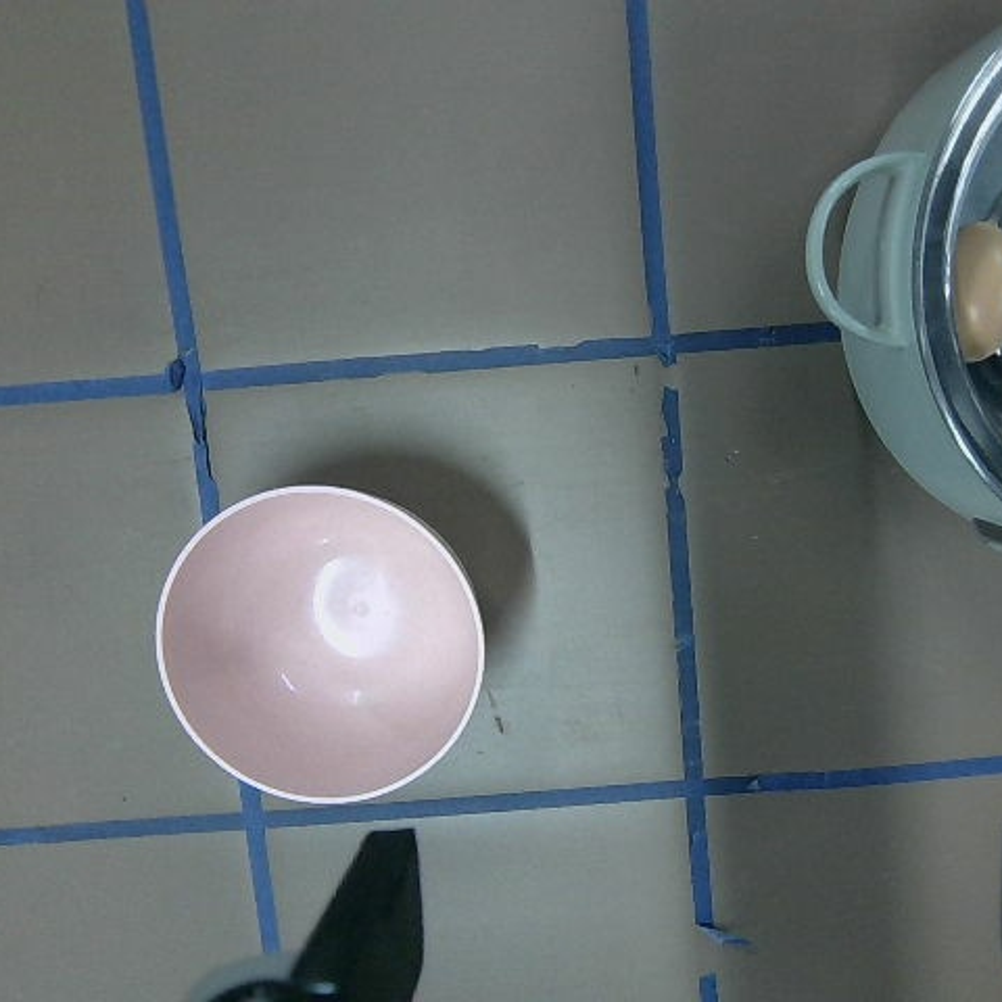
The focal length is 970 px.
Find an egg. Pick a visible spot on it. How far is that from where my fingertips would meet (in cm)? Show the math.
Where the fingertips would meet: pixel (704, 851), depth ≈ 16.0 cm
Egg: pixel (988, 261), depth ≈ 40.8 cm
Forward = object depth - fingertip depth = 40.8 - 16.0 = 24.8 cm
Right of the fingertips ≈ 13.9 cm
Down from the fingertips ≈ -16.0 cm
Total distance = √(forward² + right² + down²) = √(24.8² + 13.9² + (-16.0)²) = 32.6 cm
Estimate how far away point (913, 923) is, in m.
0.54
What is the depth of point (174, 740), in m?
0.52
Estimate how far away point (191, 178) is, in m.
0.47
